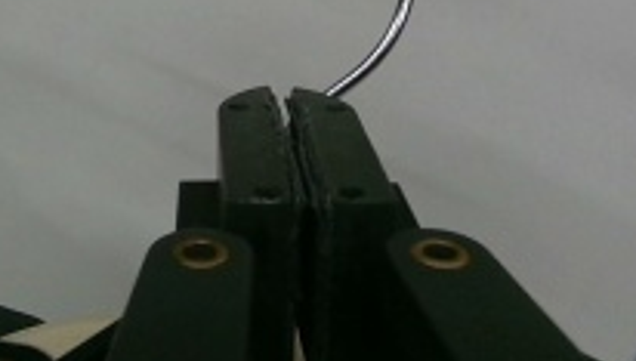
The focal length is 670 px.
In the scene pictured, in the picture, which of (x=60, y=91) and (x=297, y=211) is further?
(x=60, y=91)

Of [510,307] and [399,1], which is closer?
[510,307]

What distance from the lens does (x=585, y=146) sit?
18.1 centimetres

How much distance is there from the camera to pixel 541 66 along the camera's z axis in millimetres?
191

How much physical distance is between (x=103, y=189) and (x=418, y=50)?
9.4cm

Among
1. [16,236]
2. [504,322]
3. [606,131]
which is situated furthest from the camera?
[606,131]

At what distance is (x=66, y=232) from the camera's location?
0.159 meters

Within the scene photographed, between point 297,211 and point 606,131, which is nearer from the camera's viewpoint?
point 297,211

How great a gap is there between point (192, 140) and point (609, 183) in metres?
0.104

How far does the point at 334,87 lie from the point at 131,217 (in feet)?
0.208

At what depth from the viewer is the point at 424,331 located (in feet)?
0.211

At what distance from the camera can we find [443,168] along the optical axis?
0.574ft

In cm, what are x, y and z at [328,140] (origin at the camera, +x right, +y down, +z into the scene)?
(0.1, -0.5, 8.9)

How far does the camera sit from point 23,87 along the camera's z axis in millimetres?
175

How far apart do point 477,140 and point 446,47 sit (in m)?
0.030

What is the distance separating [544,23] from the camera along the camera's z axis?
198 mm

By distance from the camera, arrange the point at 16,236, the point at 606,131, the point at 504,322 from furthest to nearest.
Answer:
the point at 606,131 → the point at 16,236 → the point at 504,322

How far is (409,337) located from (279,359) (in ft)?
0.065

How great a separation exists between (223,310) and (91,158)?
0.387 ft

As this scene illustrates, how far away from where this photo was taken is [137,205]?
0.163 meters

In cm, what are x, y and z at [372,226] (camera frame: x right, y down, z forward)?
(0.6, 0.5, 7.8)

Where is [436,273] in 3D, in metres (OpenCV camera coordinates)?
(0.011, 0.009, 0.070)

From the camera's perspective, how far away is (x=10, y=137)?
168 millimetres
